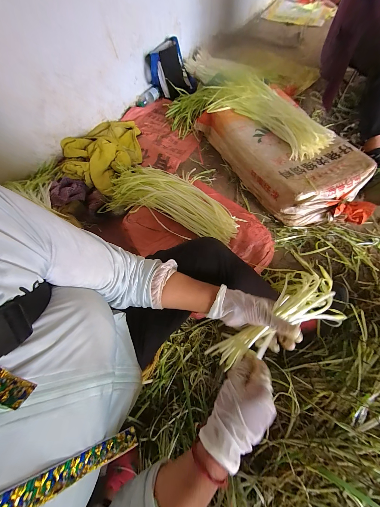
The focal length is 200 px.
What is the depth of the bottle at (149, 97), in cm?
121.6
